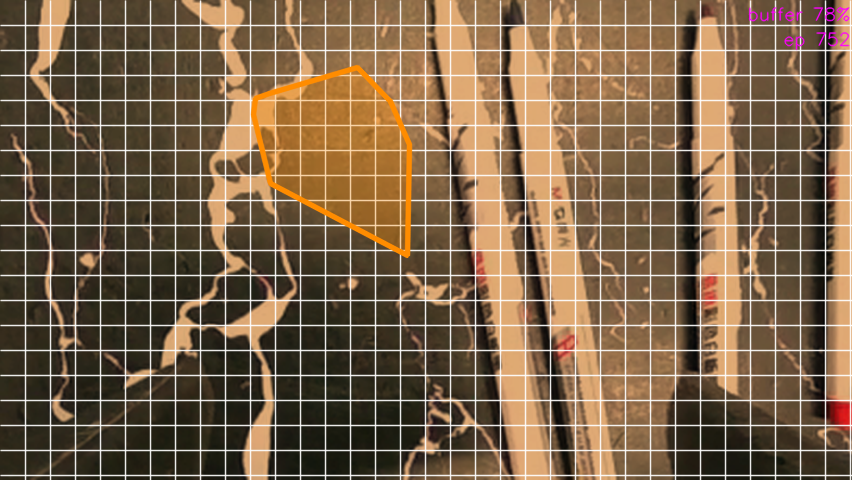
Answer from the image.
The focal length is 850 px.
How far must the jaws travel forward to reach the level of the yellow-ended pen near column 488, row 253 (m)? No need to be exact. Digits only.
0.05
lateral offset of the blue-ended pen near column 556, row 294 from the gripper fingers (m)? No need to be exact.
0.03 to the right
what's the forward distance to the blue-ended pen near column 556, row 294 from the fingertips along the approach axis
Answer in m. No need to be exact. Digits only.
0.05
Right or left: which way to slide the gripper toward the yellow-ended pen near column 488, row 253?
right
